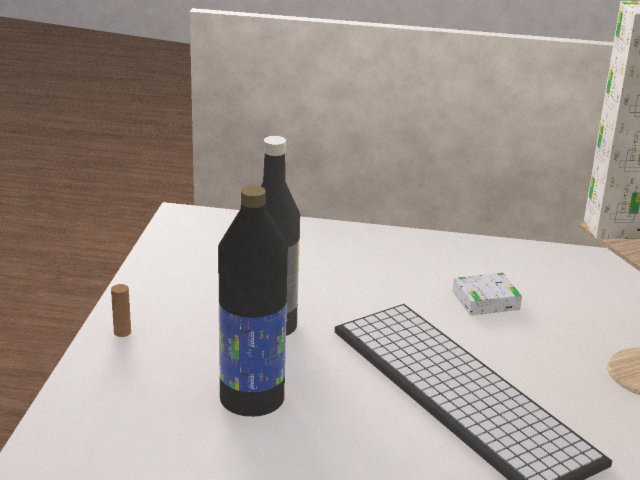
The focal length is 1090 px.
Side to side, the width of the bottle at x=252, y=309 is about 0.09 meters.
The box at x=486, y=294 measures 0.09 meters across.
Of the box at x=486, y=294 and the keyboard at x=471, y=398, the more distant from the viewpoint is the box.
The bottle at x=252, y=309 and the cylinder at x=121, y=310 differ in depth, and the closer of them is the bottle.
